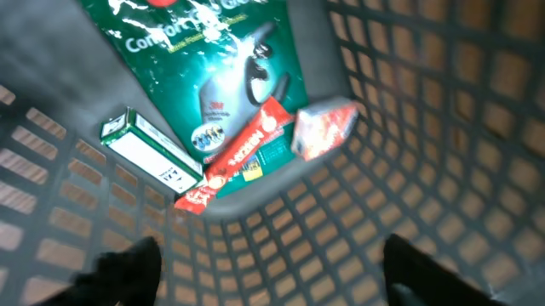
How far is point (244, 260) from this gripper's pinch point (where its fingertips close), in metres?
0.252

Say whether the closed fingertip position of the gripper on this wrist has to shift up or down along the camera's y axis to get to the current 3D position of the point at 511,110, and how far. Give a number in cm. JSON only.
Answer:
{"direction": "up", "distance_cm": 5.8}

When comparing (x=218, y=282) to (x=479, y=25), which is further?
(x=218, y=282)

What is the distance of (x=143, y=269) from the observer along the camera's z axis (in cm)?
8.1

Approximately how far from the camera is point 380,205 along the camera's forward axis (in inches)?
12.00

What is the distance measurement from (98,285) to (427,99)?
0.225 metres

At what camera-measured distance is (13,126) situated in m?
0.174

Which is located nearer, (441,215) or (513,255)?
(513,255)

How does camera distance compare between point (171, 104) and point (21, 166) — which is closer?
point (21, 166)

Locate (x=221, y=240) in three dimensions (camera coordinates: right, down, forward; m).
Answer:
(-0.062, 0.105, 0.332)

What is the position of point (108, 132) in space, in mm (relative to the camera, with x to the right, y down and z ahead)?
(-133, -17, 222)

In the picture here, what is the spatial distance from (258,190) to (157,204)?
132mm

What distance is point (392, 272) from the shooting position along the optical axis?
0.084m

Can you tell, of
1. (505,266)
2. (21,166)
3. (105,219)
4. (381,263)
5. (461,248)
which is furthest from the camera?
(381,263)

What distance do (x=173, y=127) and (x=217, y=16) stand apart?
0.105 metres

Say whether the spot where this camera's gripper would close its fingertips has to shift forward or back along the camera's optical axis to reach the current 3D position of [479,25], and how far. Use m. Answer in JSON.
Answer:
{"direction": "forward", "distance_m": 0.042}

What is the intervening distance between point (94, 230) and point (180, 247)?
0.091 m

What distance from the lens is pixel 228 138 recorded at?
289mm

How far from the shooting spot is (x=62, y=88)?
207mm

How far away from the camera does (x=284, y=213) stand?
34.8 cm

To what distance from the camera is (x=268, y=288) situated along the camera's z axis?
0.304 m

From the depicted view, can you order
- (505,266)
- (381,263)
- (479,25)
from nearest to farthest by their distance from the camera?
1. (479,25)
2. (505,266)
3. (381,263)

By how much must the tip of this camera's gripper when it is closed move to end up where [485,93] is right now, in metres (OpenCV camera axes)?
(0.126, -0.069, 0.066)

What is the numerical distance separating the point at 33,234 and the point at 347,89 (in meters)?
0.284

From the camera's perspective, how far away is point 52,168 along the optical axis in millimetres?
183

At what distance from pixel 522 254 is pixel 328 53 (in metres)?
0.235

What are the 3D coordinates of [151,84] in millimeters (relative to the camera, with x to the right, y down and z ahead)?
(-101, -57, 228)
